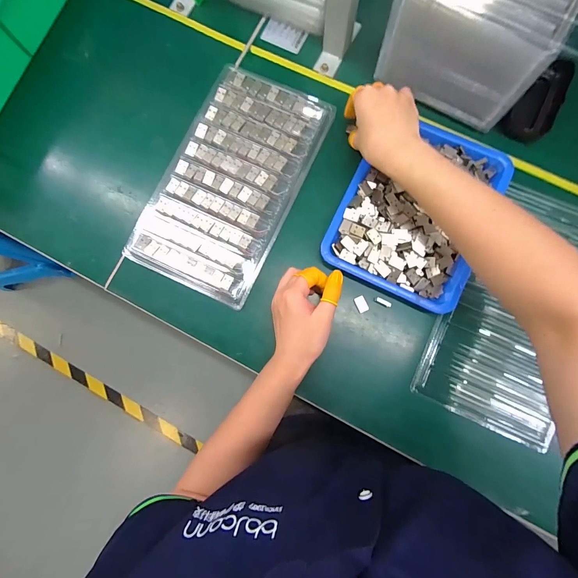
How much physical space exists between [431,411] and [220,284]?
0.978 ft

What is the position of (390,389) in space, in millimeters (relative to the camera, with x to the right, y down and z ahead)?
(124, 122, 380)

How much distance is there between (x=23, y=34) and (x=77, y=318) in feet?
3.174

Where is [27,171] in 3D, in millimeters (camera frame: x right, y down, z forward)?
(-420, -190, 502)

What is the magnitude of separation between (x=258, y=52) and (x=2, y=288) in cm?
130.0

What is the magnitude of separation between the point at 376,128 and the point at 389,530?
0.342 metres

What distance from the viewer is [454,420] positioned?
0.371 metres

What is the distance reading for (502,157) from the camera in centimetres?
38.8

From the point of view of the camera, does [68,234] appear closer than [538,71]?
No

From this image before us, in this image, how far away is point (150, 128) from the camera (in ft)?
1.483

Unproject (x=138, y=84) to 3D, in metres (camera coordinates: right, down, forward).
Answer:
(-0.218, -0.297, 0.453)

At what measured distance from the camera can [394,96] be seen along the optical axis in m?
0.329

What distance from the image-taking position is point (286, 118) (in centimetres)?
41.2

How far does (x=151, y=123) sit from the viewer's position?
452 millimetres

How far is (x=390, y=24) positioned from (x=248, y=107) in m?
0.189

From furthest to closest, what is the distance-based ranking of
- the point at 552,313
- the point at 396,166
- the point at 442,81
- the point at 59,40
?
the point at 59,40 → the point at 442,81 → the point at 396,166 → the point at 552,313

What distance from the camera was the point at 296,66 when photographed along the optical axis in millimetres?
438

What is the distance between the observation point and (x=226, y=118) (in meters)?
0.415

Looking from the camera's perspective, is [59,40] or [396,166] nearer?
[396,166]

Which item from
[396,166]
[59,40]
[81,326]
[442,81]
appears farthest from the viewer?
[81,326]

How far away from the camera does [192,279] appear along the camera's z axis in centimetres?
39.0

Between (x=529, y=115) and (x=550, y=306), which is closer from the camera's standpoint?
(x=550, y=306)

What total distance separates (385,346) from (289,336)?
0.130 m
